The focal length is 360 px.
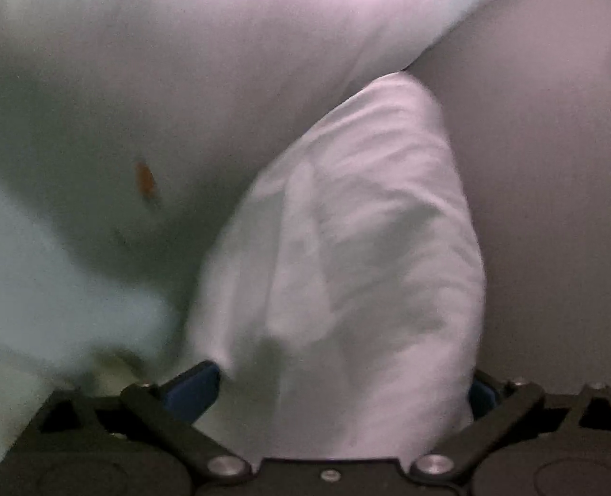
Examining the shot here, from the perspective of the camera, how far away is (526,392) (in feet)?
0.229

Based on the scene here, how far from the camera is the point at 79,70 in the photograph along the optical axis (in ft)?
0.817

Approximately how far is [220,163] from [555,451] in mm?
349

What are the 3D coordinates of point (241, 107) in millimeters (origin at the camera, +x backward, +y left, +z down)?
(-293, 57, -123)

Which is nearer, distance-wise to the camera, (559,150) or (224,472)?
(224,472)

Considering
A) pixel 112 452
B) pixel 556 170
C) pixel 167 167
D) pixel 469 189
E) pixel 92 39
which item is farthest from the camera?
pixel 167 167

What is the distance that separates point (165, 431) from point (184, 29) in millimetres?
273

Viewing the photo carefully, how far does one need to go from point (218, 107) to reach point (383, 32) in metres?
0.152

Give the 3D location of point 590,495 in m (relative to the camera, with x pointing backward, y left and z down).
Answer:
(-0.034, -0.047, 0.041)

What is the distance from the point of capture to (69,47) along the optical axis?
0.752 feet

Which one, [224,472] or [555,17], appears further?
[555,17]

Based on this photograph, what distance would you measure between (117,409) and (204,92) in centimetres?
27.0

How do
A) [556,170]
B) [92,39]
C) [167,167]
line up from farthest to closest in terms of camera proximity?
[167,167] > [92,39] > [556,170]

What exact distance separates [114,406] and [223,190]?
0.319 m

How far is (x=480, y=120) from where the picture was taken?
0.182 m

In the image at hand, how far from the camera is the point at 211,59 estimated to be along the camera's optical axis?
0.253 m

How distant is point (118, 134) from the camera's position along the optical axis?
0.999 ft

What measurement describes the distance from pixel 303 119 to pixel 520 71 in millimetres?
191

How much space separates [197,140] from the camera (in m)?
0.320

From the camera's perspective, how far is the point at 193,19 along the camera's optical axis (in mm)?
223

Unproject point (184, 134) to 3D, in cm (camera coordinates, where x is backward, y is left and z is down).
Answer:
(-31.3, 11.5, -10.7)

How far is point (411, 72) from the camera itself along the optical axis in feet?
0.848

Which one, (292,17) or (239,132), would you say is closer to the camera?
(292,17)
